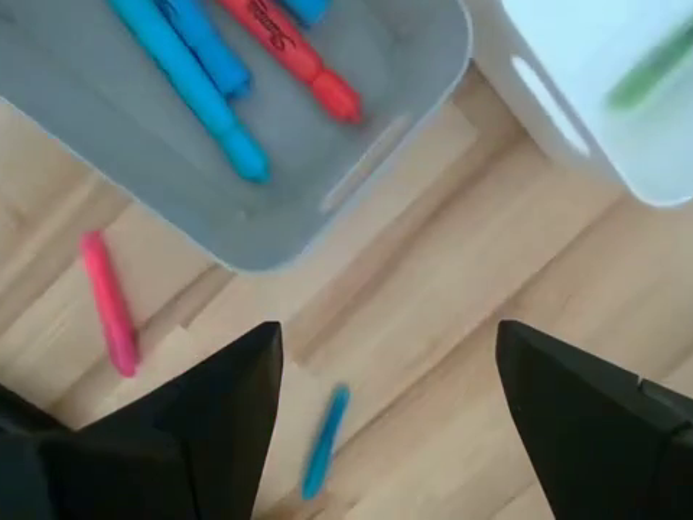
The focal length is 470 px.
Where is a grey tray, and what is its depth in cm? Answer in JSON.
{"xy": [247, 217], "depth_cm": 26.1}
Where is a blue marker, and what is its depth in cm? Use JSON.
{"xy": [324, 442], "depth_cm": 31.8}
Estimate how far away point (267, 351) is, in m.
0.09
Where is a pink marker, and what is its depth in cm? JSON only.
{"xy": [110, 302], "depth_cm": 26.8}
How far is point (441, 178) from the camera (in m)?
0.28
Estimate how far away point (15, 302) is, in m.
0.27
